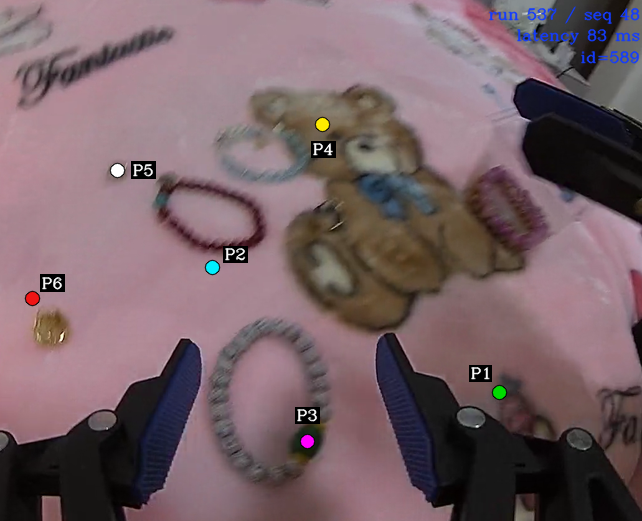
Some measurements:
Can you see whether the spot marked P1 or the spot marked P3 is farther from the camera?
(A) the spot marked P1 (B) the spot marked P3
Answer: A
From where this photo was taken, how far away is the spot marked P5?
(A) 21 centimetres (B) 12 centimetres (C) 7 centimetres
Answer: A
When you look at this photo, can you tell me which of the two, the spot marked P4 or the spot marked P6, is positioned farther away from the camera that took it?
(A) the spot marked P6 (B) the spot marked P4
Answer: B
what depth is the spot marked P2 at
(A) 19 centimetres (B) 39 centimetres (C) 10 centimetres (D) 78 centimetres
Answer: A
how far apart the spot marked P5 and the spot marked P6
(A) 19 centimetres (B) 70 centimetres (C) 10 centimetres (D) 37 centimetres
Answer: C
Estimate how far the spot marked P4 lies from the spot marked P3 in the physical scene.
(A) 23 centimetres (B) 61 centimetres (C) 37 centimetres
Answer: A
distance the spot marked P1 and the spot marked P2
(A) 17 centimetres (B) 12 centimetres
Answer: A
